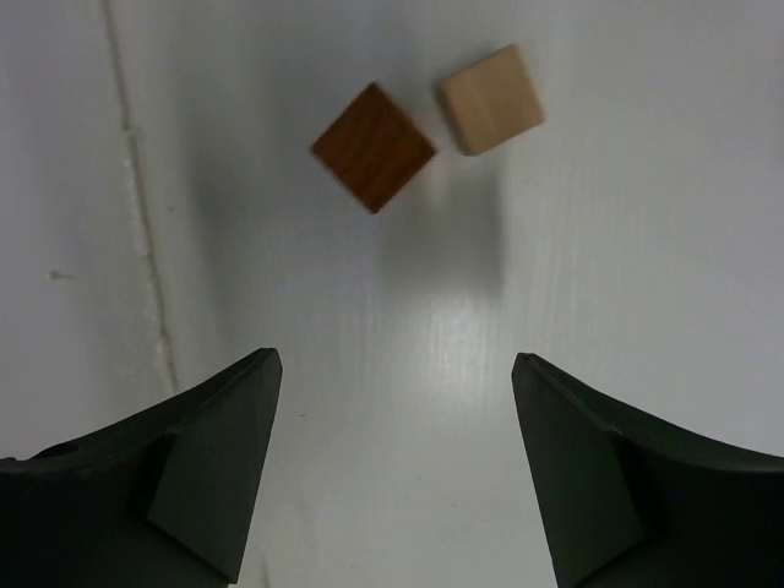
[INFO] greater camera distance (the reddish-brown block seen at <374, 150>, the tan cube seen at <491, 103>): The tan cube
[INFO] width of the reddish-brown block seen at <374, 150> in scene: 1 inch
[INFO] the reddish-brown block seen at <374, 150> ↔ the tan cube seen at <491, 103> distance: 2 inches
